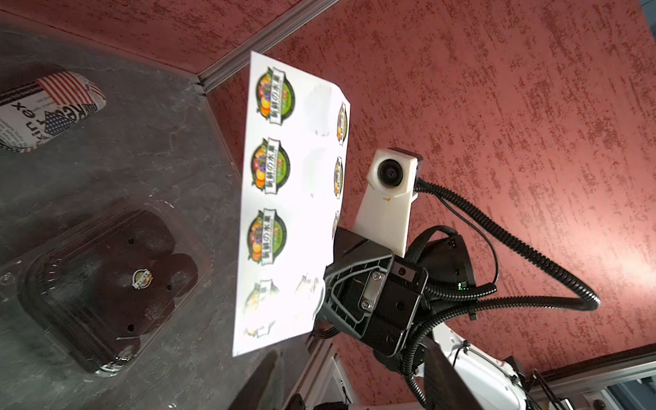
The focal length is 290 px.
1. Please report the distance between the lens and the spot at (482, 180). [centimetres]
66.4
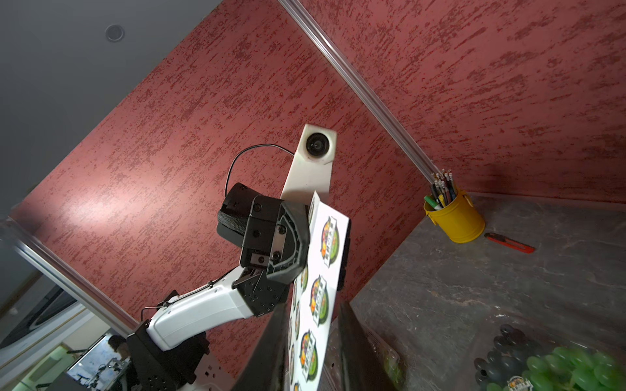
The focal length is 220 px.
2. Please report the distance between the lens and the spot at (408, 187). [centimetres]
79.8
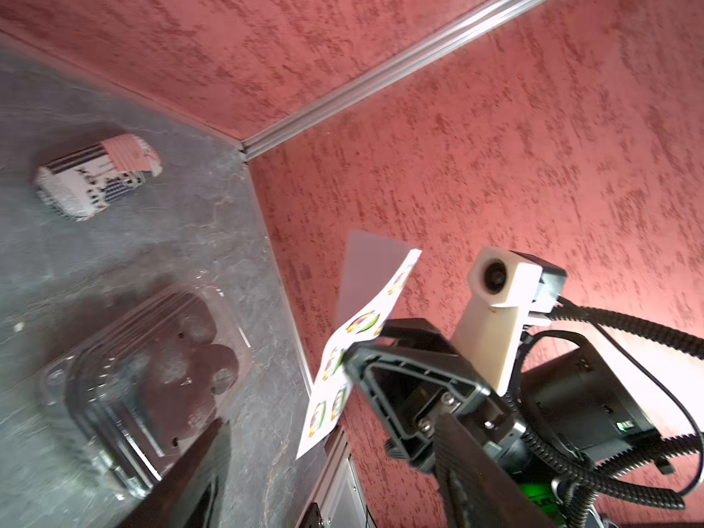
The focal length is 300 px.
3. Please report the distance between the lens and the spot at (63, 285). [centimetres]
28.8
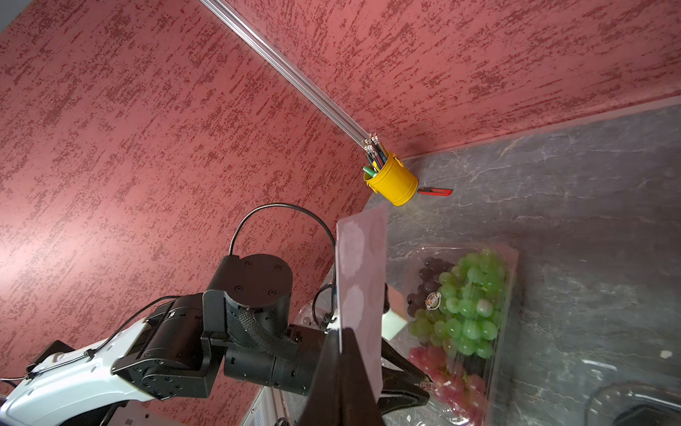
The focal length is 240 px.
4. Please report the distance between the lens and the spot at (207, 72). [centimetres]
66.8
